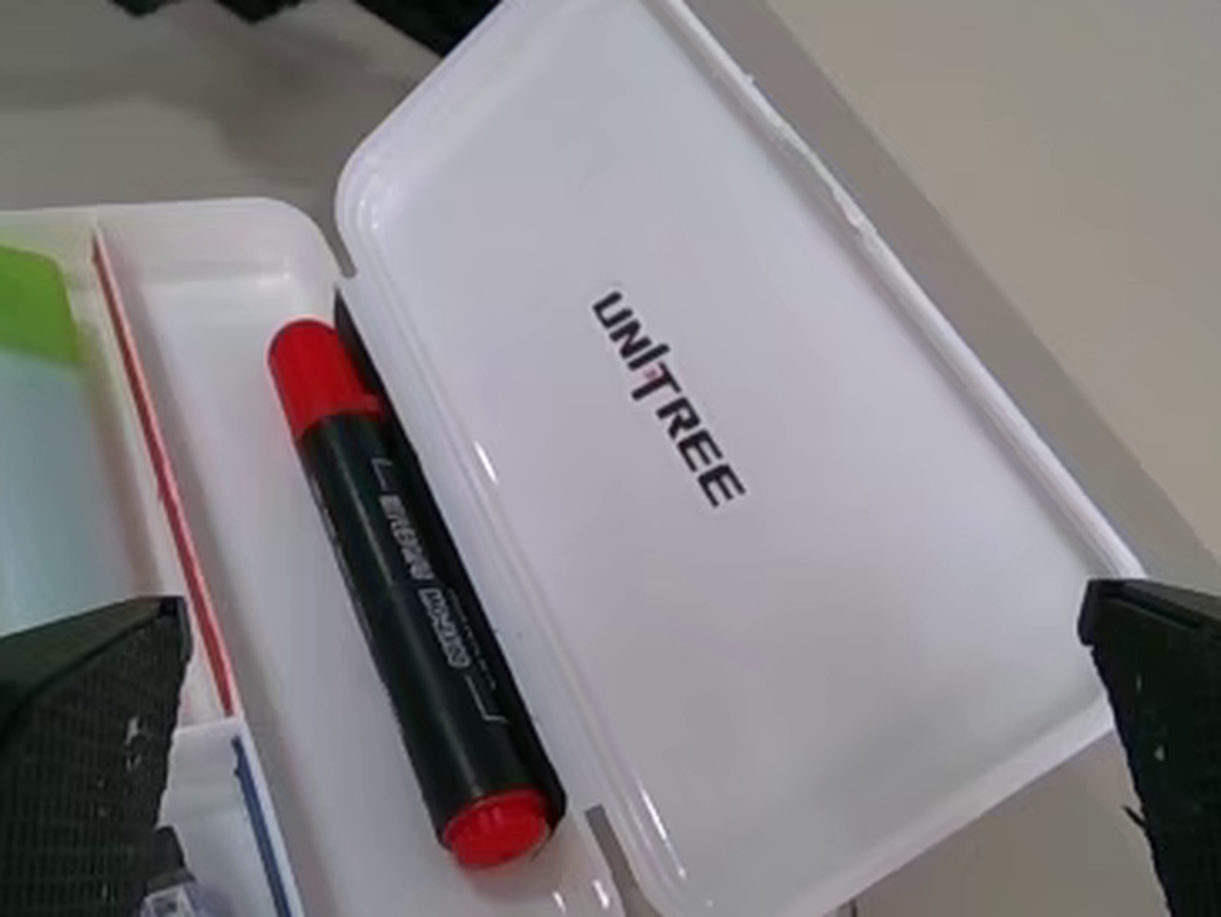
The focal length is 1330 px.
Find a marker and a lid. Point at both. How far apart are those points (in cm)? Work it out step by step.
Marker: at (490, 814), depth ≈ 21.2 cm
Lid: at (771, 540), depth ≈ 21.9 cm
Offset in the image plane ≈ 6.4 cm
Depth offset = 21.9 - 21.2 = 0.7 cm
Straight-line distance = √(offset in the image plane² + depth offset²) = √(6.4² + 0.7²) = 6.4 cm
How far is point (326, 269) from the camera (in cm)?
29.0
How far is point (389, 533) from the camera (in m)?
0.242
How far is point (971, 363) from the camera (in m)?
0.202
